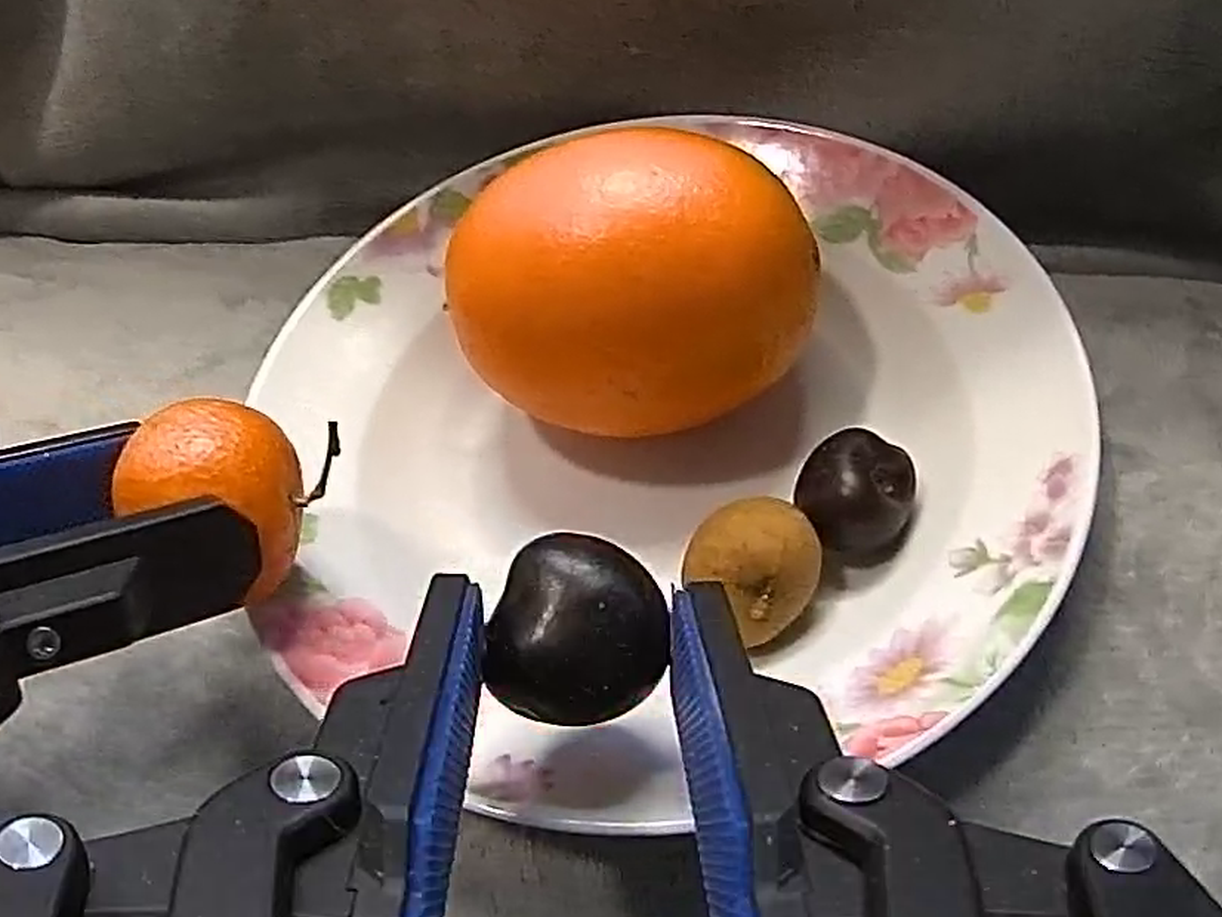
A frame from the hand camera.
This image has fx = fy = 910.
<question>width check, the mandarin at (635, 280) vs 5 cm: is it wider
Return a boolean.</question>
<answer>True</answer>
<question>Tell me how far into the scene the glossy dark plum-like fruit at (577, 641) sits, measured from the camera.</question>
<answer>About 0.116 m.</answer>
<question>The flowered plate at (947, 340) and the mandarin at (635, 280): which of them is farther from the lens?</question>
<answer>The flowered plate is the more distant one.</answer>
